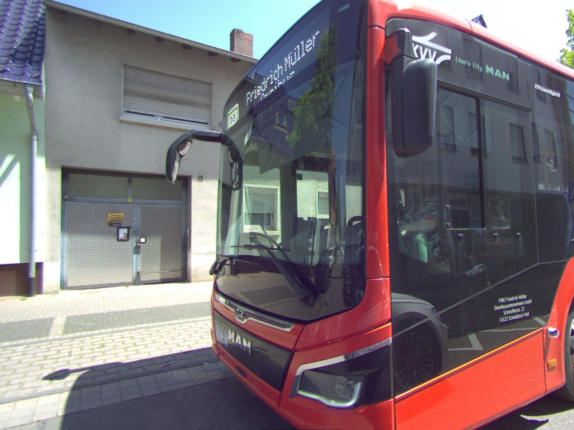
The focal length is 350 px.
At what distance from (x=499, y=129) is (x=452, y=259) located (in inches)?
38.6

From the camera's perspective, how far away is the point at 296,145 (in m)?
3.23

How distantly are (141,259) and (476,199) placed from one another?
8358 mm

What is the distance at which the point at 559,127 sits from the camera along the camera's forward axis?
339cm

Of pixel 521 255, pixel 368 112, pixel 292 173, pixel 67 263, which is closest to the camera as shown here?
pixel 368 112

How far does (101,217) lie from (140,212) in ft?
2.89

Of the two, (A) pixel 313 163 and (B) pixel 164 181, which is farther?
(B) pixel 164 181

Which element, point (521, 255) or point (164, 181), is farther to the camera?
point (164, 181)

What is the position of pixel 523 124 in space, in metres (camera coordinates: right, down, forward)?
(1.85, -0.68, 2.69)

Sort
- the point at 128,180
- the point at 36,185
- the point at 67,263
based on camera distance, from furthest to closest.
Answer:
1. the point at 128,180
2. the point at 67,263
3. the point at 36,185

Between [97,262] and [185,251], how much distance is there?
2072mm

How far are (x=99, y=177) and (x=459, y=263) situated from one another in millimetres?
8561

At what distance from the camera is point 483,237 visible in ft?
7.70

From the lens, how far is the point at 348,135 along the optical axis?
8.46ft

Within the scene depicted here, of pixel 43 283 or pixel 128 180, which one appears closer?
pixel 43 283

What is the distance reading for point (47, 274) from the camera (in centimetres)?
792

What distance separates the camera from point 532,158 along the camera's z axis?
20.2 ft

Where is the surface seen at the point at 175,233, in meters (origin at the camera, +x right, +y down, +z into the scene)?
(-2.99, 0.47, 9.64)

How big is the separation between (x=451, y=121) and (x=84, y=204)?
8.78 metres

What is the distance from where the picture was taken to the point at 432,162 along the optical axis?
6.55 ft

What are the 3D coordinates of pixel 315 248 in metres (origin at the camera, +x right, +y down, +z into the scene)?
(0.21, 0.22, 2.50)

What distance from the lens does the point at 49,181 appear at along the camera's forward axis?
26.2 feet

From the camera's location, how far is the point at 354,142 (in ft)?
8.24
